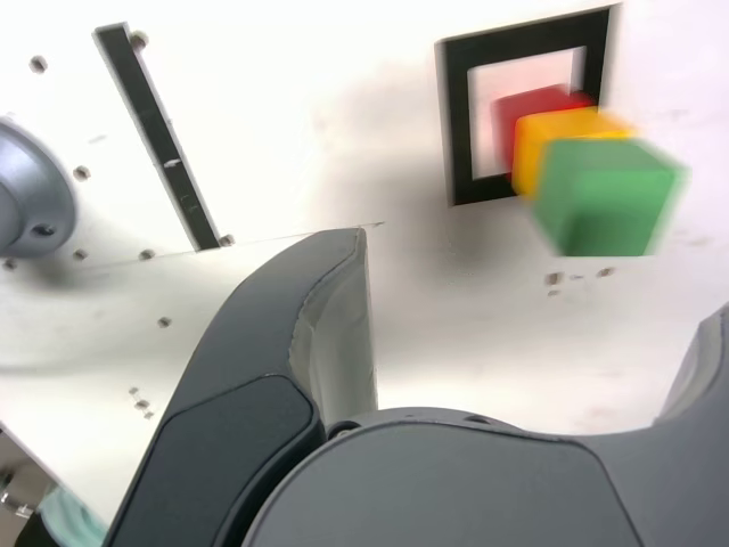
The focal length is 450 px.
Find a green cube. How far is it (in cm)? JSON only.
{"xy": [604, 194], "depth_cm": 17.3}
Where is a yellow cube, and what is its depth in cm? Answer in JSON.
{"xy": [538, 130], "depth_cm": 21.4}
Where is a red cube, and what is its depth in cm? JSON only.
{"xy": [555, 97], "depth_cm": 25.3}
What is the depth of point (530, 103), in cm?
25.3
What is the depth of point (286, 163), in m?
0.29
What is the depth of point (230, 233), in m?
0.32
